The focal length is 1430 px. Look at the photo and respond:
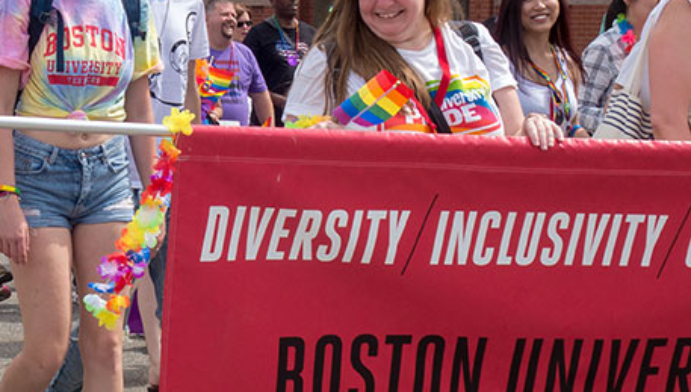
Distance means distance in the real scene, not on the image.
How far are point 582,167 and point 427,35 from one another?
0.65m

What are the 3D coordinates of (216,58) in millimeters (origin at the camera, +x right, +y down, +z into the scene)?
(-831, -891, 9250)

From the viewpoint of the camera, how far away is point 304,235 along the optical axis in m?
3.79

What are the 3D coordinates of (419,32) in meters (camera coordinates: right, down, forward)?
(0.22, -0.48, 4.19)

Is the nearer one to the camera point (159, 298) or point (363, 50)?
point (363, 50)

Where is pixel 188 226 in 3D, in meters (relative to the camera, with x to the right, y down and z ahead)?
(-0.41, 0.08, 3.70)

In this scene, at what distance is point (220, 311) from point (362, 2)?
996 mm

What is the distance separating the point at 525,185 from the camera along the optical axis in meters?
3.88

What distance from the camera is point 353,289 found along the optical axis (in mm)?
3839

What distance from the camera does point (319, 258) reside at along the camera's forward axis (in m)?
3.80

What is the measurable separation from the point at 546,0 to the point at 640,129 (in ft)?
5.59

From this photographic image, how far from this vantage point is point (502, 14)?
6438 millimetres

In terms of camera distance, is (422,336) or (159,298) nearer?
(422,336)

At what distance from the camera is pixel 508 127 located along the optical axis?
14.4ft

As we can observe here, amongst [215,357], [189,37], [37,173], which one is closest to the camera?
[215,357]

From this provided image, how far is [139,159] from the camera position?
5.12 meters

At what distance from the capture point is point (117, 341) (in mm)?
4866

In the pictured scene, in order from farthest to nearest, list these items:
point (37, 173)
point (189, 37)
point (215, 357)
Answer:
1. point (189, 37)
2. point (37, 173)
3. point (215, 357)

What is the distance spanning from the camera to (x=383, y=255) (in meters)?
3.84

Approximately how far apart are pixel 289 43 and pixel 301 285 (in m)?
7.09

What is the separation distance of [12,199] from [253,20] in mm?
20502

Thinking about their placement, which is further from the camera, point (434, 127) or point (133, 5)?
point (133, 5)

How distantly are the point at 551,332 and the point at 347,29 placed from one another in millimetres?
1048
